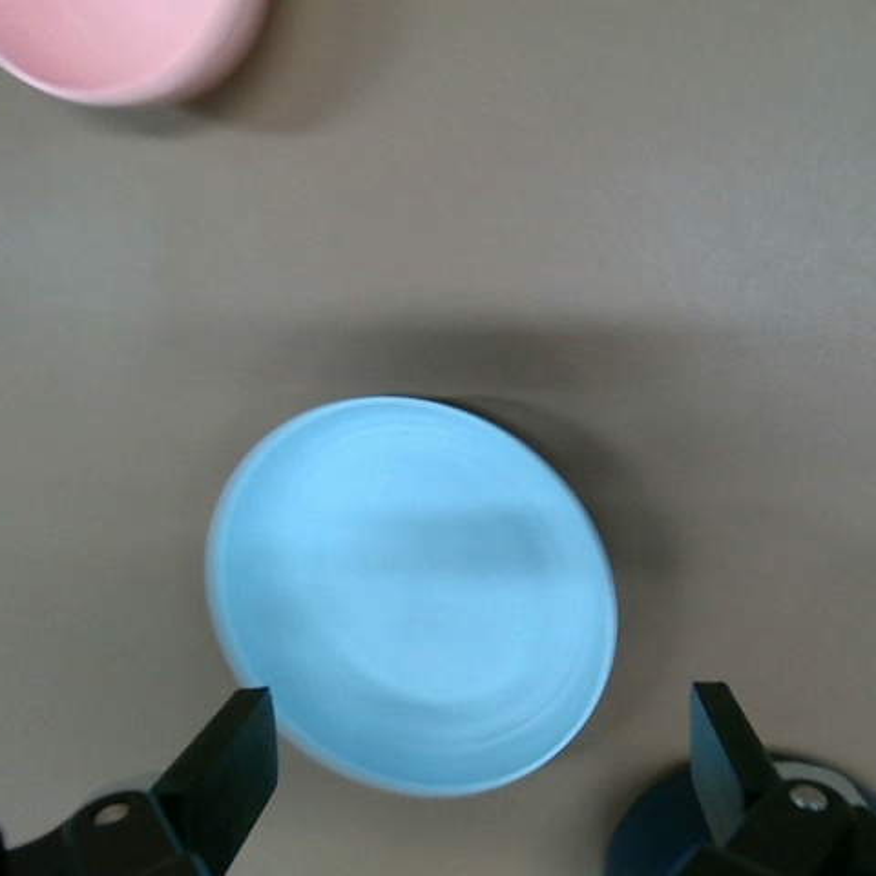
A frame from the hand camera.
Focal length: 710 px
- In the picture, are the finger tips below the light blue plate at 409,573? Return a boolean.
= True
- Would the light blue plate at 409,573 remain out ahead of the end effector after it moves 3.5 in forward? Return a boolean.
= True
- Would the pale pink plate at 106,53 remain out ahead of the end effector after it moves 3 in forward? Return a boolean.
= True
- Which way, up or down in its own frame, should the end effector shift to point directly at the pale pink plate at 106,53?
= up
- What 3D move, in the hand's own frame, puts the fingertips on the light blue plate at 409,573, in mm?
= left by 47; down by 28; forward by 185
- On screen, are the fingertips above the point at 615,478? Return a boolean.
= False
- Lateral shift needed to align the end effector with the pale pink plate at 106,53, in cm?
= left by 17.9
